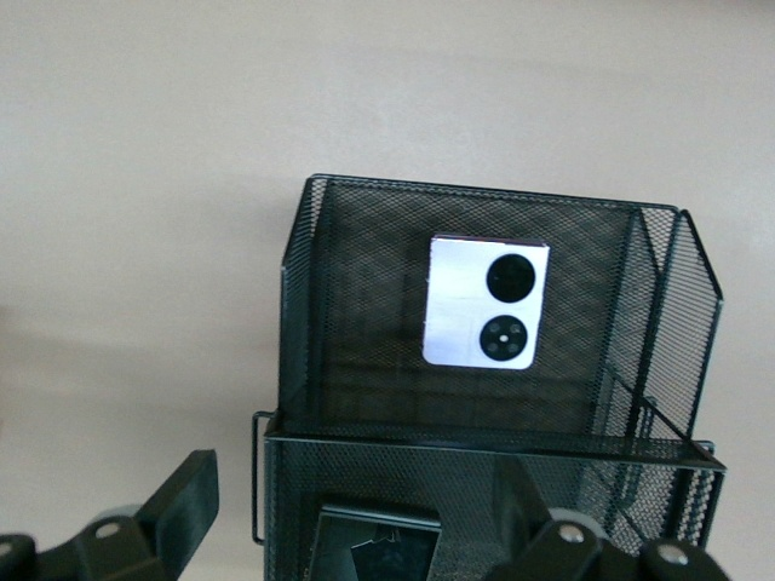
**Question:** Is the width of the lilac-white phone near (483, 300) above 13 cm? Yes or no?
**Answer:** no

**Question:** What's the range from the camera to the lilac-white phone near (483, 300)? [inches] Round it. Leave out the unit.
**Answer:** 12

